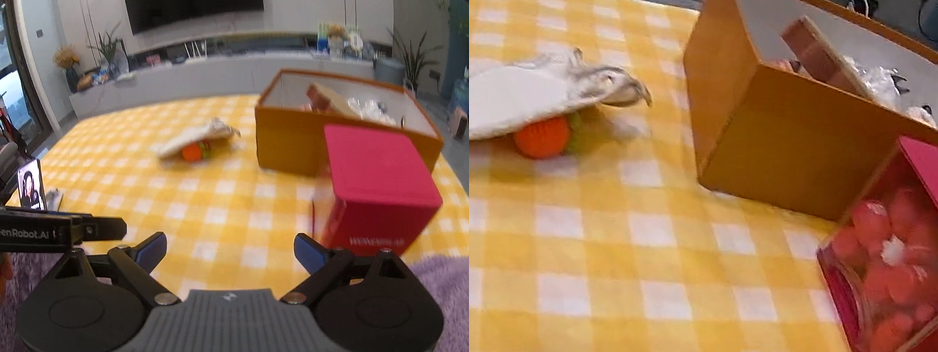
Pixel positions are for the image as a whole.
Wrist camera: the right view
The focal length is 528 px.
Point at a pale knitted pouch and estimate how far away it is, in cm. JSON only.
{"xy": [510, 102], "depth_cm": 34.2}
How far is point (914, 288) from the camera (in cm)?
28.5
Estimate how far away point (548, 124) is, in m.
0.335
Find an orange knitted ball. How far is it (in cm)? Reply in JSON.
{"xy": [542, 139], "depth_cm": 33.9}
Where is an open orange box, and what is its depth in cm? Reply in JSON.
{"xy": [776, 139], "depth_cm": 35.1}
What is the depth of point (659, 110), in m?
0.433
